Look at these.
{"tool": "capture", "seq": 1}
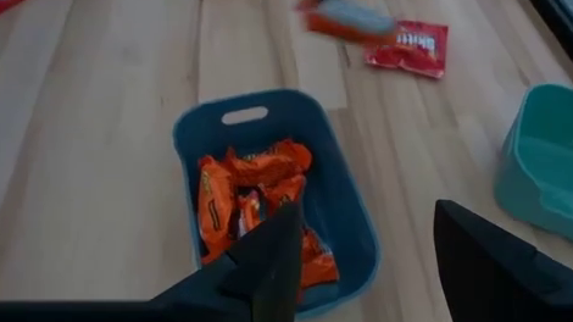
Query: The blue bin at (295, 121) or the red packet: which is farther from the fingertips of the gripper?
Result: red packet
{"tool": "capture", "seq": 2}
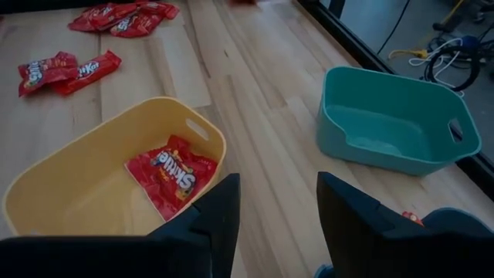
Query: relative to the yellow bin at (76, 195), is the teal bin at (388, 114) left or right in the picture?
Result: right
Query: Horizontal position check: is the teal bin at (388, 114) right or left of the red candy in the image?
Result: right
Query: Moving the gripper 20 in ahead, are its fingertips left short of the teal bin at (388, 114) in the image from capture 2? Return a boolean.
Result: False
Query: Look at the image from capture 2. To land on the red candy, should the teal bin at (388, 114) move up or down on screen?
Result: down
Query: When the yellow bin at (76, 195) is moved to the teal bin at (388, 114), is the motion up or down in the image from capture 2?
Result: up
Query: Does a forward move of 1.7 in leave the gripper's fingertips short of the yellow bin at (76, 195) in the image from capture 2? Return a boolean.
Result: True
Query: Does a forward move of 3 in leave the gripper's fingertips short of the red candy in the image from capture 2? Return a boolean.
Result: True
